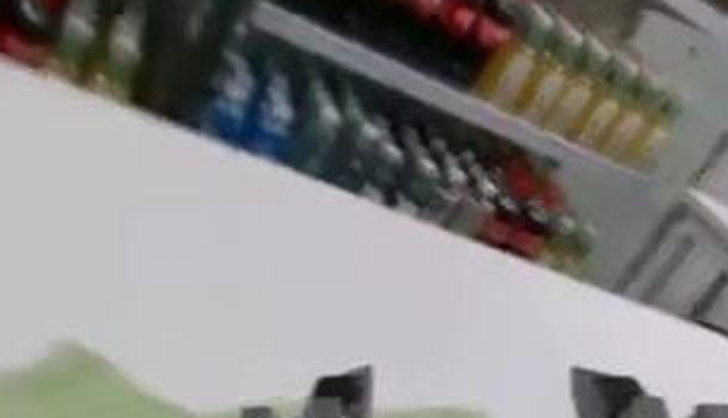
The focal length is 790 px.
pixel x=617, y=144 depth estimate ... 1.52 metres
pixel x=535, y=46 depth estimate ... 1.38 metres
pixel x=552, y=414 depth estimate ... 0.49 metres
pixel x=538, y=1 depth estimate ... 1.54 metres
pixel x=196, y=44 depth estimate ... 1.14 metres
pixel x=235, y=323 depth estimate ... 0.41 metres
